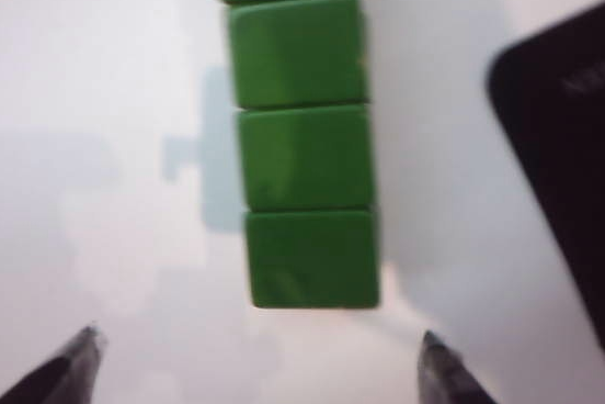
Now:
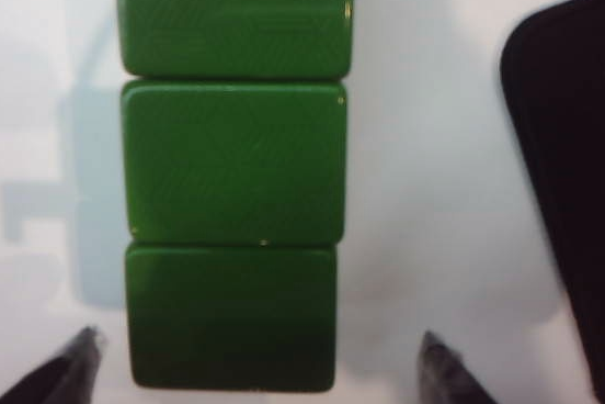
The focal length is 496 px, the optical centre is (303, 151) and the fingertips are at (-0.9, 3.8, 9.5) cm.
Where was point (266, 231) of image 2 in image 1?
[325, 198]
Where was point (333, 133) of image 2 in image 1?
[360, 135]
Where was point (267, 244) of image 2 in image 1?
[327, 207]
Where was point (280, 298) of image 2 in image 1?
[338, 243]
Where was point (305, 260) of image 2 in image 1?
[351, 217]
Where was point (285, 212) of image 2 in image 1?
[336, 186]
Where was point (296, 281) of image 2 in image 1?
[347, 231]
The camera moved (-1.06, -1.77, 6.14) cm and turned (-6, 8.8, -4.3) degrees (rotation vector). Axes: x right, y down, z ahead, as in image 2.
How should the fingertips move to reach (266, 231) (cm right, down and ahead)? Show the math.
In image 1: (325, 198)
Lens distortion: small
With the camera's turn undone = (325, 198) rotated by (6, -8.8, 4.3) degrees = (247, 145)
Shift in y = 145 - 231 = -86 px
Pixels from centre = 145 - 151 = -6 px
Depth = (focal length * move down - pixels from centre * move ahead) / shift = (496 * (-1.77) - (-6) * 6.14) / (-86) = (-877.92 - (-36.84)) / (-86) = -841.08 / (-86) = 9.8 cm
Right of the camera = (x - centre x) * depth / focal length = (266 - 303) * 9.8 / 496 = -0.7 cm
Down from the camera = (y - centre y) * depth / focal length = (231 - 151) * 9.8 / 496 = 1.6 cm
From the fingertips = (right, down, depth) - fingertips = (-0.7, 1.6, 9.8) - (-0.9, 3.8, 9.5) = (0.2, -2.2, 0.3) cm
Between the fingers? no
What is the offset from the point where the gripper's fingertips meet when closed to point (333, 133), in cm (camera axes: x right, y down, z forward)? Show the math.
In image 1: (360, 135)
Lens distortion: small
With the camera's turn undone = (360, 135) rotated by (6, -8.8, 4.3) degrees = (287, 84)
Shift in y = 84 - 133 = -49 px
Pixels from centre = 84 - 151 = -67 px
Depth = (focal length * move down - pixels from centre * move ahead) / shift = (496 * (-1.77) - (-67) * 6.14) / (-49) = (-877.92 - (-411.38)) / (-49) = -466.54 / (-49) = 9.5 cm
Right of the camera = (x - centre x) * depth / focal length = (333 - 303) * 9.5 / 496 = 0.6 cm
Down from the camera = (y - centre y) * depth / focal length = (133 - 151) * 9.5 / 496 = -0.3 cm
From the fingertips = (right, down, depth) - fingertips = (0.6, -0.3, 9.5) - (-0.9, 3.8, 9.5) = (1.5, -4.1, 0.0) cm
Between the fingers? no
